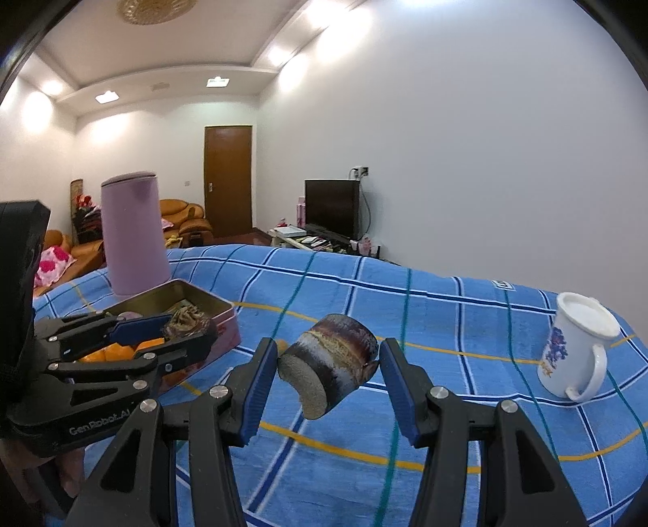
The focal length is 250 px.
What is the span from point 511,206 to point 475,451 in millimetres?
1183

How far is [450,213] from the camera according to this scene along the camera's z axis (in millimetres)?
1217

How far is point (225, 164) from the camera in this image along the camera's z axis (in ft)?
12.234

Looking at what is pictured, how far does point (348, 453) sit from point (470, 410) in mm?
127

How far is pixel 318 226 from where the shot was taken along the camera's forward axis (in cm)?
218.8

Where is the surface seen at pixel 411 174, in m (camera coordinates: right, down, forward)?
(0.524, -0.650, 1.390)

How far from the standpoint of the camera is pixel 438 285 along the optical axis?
1.063ft

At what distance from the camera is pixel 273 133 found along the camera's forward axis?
3132 millimetres

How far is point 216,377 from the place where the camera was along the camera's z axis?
0.728 feet

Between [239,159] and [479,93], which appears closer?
[479,93]

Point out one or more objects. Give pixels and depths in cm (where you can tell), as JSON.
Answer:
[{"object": "cut brown root chunk", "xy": [330, 367], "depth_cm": 10.3}, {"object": "white mug", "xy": [574, 348]}]

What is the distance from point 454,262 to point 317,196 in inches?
51.82

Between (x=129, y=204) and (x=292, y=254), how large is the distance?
307 millimetres

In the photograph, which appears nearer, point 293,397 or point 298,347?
point 298,347

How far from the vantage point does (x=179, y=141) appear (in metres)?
3.167

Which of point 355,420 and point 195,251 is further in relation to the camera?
point 195,251

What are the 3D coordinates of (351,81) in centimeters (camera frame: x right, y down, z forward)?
(20.5, -166.2, 159.9)

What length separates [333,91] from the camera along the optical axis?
5.996 feet
